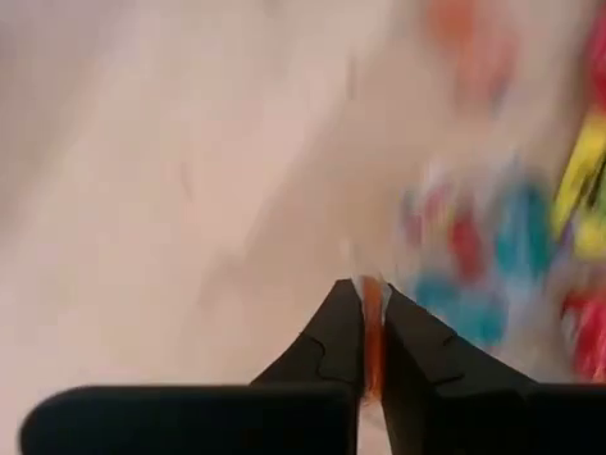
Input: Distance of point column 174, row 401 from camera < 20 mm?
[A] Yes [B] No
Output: B
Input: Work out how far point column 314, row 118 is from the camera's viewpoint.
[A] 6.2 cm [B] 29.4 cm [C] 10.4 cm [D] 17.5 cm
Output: D
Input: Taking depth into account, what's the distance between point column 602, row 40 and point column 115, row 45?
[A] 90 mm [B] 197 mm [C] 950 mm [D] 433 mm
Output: B
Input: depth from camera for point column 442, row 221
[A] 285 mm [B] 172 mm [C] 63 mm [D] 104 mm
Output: B
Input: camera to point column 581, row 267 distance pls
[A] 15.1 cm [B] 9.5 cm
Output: A
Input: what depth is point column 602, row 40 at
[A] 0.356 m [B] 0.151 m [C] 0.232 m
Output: B
